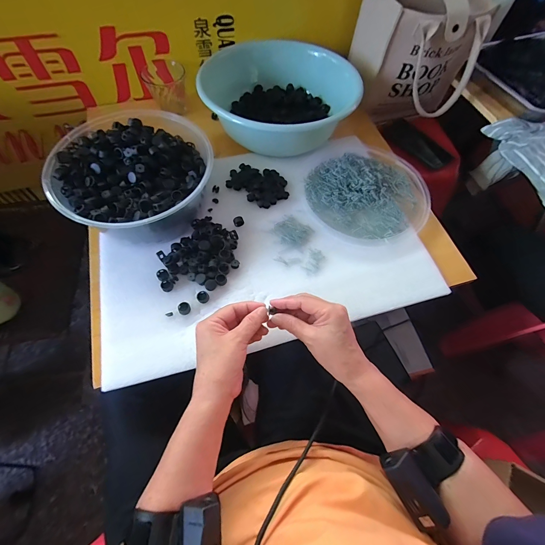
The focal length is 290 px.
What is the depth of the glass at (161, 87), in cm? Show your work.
Edges: (164, 59), (164, 110)
True span ≈ 11.6 cm
Apparent span = 110 - 59 = 51 px
Distance from the camera = focal length × true span / apparent span = 290 × 11.6 / 51 = 66.0 cm
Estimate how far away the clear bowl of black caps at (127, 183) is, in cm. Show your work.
Edges: (41, 173), (211, 172)
True span ≈ 29.1 cm
Apparent span = √((211 - 41)² + (173 - 172)²) = 170 px
Distance from the camera = focal length × true span / apparent span = 290 × 29.1 / 170 = 49.6 cm
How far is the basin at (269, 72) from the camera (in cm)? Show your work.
Edges: (196, 90), (363, 90)
True span ≈ 34.4 cm
Apparent span = 363 - 196 = 167 px
Distance from the camera = focal length × true span / apparent span = 290 × 34.4 / 167 = 59.7 cm
